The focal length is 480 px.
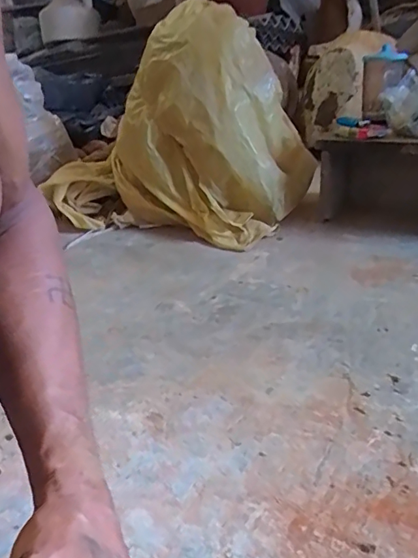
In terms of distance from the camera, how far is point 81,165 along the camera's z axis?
1039mm

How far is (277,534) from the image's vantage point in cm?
34.5

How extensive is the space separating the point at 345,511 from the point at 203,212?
2.049ft

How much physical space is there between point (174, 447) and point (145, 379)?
103mm

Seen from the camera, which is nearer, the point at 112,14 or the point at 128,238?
the point at 128,238

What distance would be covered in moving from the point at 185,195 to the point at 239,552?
0.672m

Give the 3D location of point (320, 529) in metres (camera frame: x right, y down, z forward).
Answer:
(0.080, 0.181, 0.347)

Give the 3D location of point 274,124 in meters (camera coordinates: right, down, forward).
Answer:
(0.127, -0.299, 0.927)

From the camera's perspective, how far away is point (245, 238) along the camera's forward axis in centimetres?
86.1

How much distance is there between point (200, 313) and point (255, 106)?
17.02 inches

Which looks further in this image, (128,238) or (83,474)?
(128,238)

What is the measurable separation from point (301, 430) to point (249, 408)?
0.055 metres

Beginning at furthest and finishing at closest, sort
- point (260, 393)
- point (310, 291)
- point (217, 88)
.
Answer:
point (217, 88) → point (310, 291) → point (260, 393)

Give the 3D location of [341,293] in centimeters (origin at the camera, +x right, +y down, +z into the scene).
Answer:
(18.1, 2.0, 65.2)

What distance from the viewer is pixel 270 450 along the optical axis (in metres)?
0.418

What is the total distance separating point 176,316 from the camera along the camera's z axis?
2.068 feet

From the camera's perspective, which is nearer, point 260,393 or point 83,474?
point 83,474

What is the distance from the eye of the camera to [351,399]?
18.28 inches

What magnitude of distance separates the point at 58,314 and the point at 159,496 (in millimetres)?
168

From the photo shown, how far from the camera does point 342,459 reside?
1.316ft

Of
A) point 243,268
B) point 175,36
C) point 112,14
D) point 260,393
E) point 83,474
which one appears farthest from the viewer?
point 112,14

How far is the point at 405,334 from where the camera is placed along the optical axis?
1.808ft

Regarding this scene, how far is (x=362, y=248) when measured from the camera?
0.789 meters
